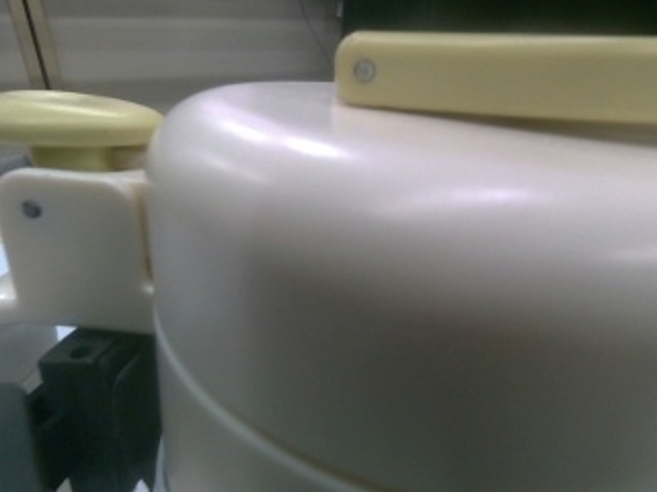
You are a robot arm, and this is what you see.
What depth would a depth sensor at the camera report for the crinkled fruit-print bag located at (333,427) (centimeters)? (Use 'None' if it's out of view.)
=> None
For pixel (374,322) and pixel (13,52), whose distance to the camera is larger?
=> pixel (13,52)
How far away from the viewer does the flat yellowish lever located at (569,72) sit (centimeters)? (Use 'None' if it's out of view.)
=> 5.2 cm
Quick one: depth of pixel (5,121) (centimeters)?
=> 6.3 cm
